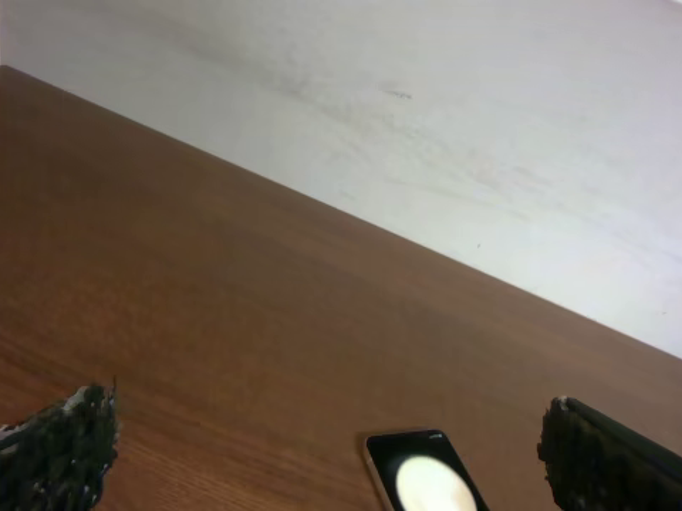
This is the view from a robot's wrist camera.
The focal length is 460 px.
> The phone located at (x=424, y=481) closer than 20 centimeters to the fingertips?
No
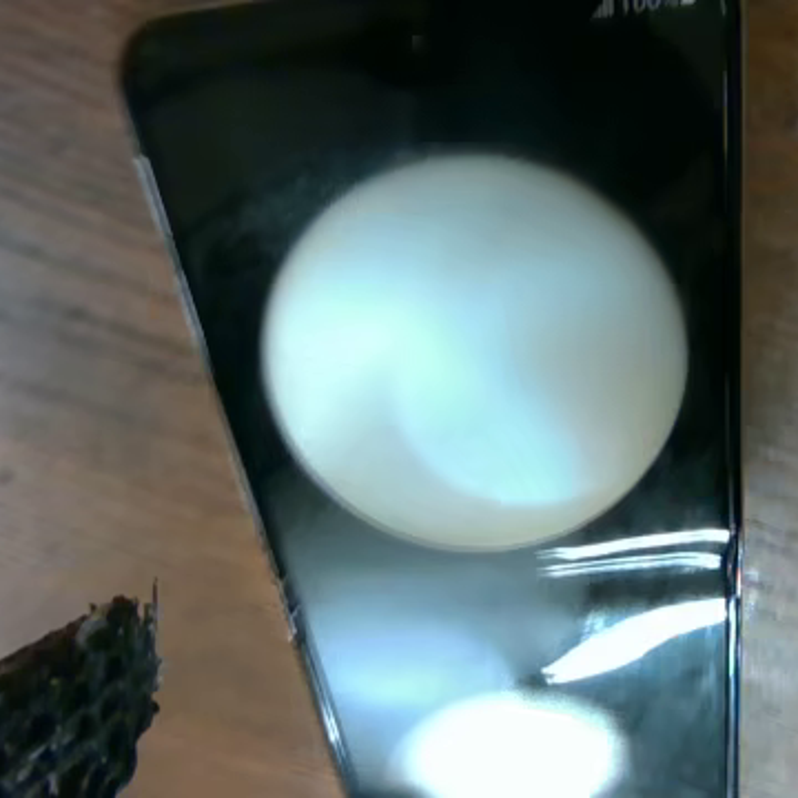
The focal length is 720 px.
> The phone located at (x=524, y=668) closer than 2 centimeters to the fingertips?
No
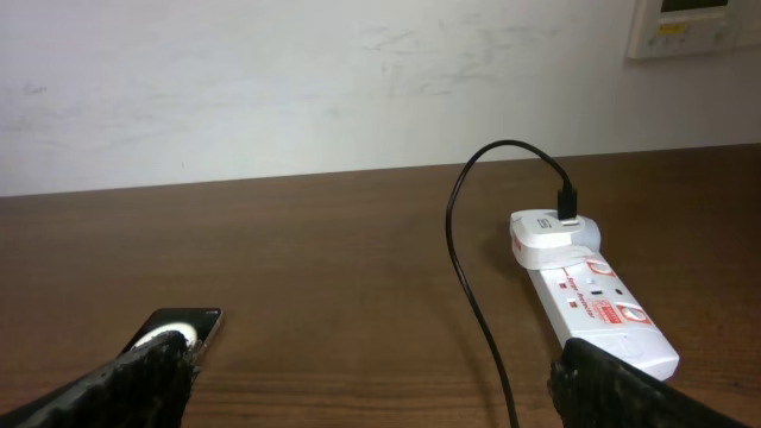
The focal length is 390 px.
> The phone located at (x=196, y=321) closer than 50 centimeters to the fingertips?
Yes
